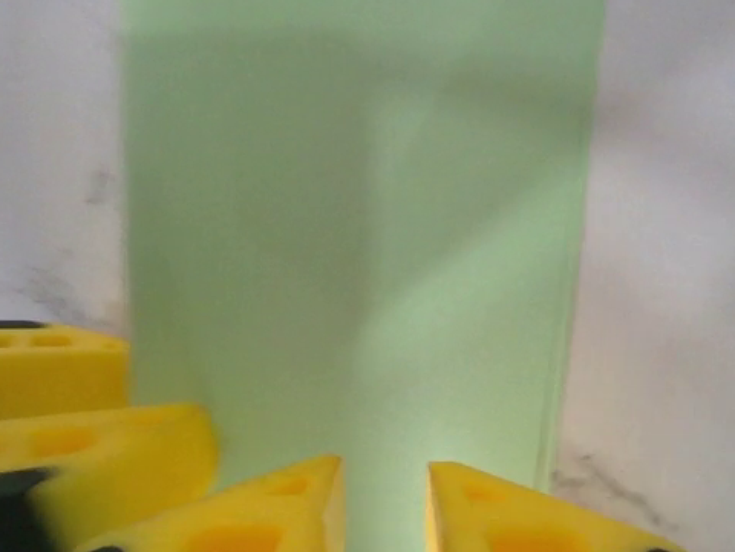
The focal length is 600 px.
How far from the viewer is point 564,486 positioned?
0.092 metres

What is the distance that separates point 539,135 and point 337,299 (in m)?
0.048

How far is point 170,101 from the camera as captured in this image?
5.23 inches

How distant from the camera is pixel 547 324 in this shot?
0.089 metres

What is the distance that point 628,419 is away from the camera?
0.275 ft

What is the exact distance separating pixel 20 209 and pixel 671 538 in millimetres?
190

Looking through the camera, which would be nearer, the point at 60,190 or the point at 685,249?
the point at 685,249

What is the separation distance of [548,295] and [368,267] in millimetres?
33

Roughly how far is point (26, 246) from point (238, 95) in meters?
0.109

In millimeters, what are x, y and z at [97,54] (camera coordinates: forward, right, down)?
(147, -66, -54)

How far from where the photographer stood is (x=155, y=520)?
0.235 feet

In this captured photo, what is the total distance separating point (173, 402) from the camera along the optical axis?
0.153 meters

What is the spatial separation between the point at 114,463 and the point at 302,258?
4.8 cm

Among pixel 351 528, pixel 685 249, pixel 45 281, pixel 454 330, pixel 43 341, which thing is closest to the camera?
pixel 685 249

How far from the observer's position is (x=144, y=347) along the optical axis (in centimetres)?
15.7

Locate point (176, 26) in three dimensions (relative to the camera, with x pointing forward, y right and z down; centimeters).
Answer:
(12.7, -4.1, -5.3)

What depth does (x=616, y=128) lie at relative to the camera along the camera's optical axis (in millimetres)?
78

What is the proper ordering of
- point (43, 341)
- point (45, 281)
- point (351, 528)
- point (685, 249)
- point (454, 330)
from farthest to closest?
1. point (45, 281)
2. point (43, 341)
3. point (351, 528)
4. point (454, 330)
5. point (685, 249)

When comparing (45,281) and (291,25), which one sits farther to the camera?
(45,281)

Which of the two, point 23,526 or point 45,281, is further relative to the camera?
point 45,281

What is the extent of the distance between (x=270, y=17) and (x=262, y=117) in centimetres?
1.8

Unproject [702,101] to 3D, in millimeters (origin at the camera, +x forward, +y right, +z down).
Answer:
(71, 41, -21)

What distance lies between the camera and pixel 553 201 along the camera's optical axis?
0.085 m
